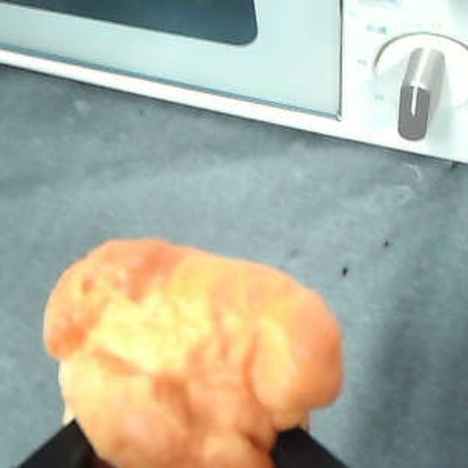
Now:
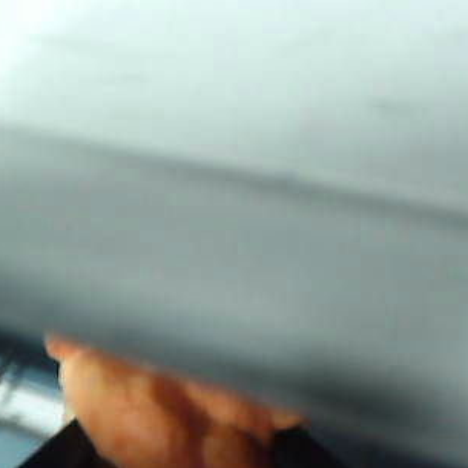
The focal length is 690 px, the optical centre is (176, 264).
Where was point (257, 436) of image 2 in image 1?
on the gripper
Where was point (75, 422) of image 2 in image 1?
on the gripper
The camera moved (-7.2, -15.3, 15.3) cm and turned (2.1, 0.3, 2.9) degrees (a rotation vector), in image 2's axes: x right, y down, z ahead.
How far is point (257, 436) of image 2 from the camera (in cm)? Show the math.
Same point in image 1: it moves with the camera, so can't triangulate
Depth by eye ≈ 9.9 cm
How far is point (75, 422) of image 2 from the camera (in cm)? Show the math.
Same point in image 1: it moves with the camera, so can't triangulate
Depth by eye ≈ 11.4 cm
